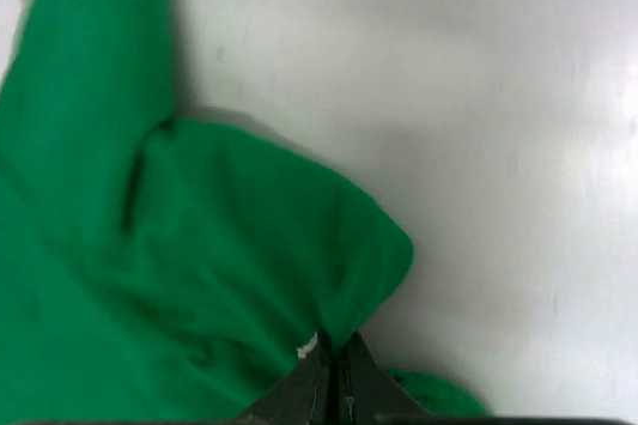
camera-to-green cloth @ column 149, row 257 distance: 16 cm
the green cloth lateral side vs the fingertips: left
